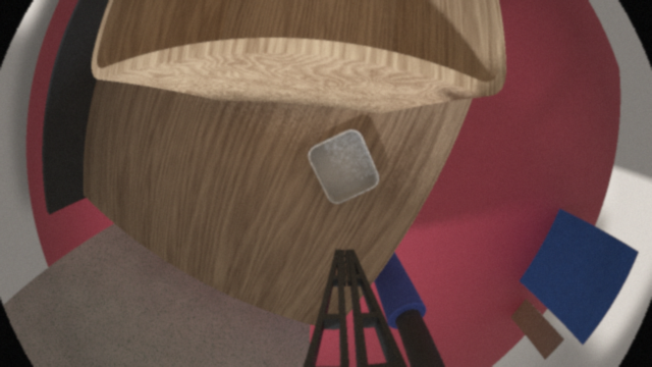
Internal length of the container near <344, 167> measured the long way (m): 0.08
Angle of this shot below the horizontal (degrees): 75
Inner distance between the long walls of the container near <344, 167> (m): 0.07
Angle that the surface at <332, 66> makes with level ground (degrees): 90
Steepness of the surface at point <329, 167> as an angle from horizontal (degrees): 0
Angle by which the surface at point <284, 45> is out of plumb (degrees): 90
